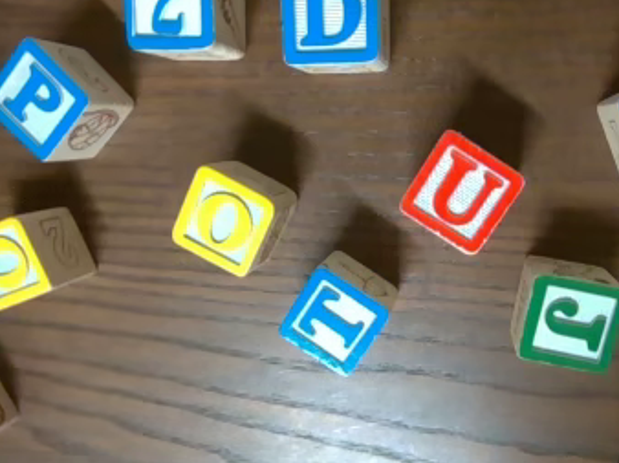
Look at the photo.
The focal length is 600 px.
**Does the red-framed cube at 464,191 have a width above 0.064 m? (Y/N)**
N

**Which side of the yellow-faced cube at 24,257 is the red-framed cube at 464,191 on in the image, left or right?**
Right

